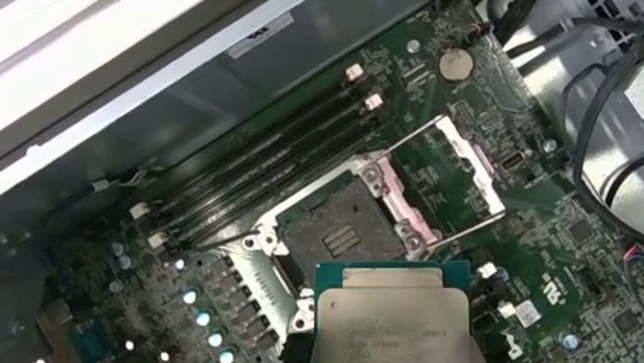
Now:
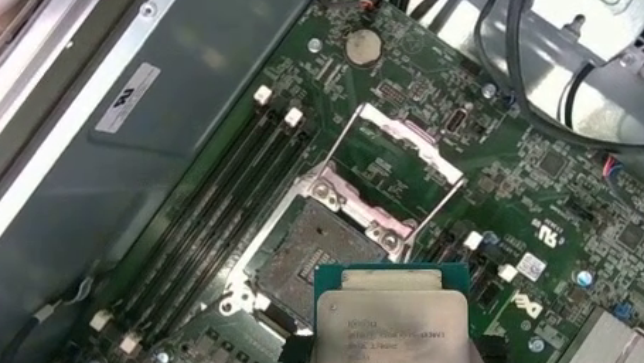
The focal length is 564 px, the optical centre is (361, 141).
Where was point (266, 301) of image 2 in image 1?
[286, 251]
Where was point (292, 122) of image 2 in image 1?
[370, 106]
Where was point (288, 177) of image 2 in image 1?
[345, 152]
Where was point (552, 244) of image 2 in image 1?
[553, 301]
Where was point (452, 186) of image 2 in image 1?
[490, 216]
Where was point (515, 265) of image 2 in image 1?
[515, 306]
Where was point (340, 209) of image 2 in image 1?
[381, 197]
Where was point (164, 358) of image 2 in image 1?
[180, 264]
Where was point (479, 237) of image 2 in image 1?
[493, 269]
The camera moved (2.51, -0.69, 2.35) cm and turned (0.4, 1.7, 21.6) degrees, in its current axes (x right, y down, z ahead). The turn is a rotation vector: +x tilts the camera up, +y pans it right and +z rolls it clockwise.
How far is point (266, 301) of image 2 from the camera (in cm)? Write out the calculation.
Same point in image 1: (286, 251)
Lens distortion: small
Corrected for the turn = (286, 251) rotated by (-0.4, -1.7, -21.6) degrees = (316, 278)
Disparity in x = 316 - 266 = 50 px
Pixels from centre = 316 - 361 = -45 px
Depth = (focal length · move right - pixels from centre · move ahead) / disparity = (564 · 2.51 - (-45) · 2.35) / 50 = (1415.64 - (-105.75)) / 50 = 1521.39 / 50 = 30.4 cm
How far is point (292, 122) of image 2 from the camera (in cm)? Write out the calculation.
Same point in image 1: (370, 106)
Lens distortion: small
Corrected for the turn = (370, 106) rotated by (-0.4, -1.7, -21.6) degrees = (341, 112)
Disparity in x = 341 - 292 = 49 px
Pixels from centre = 341 - 361 = -20 px
Depth = (focal length · move right - pixels from centre · move ahead) / disparity = (564 · 2.51 - (-20) · 2.35) / 49 = (1415.64 - (-47)) / 49 = 1462.64 / 49 = 29.8 cm
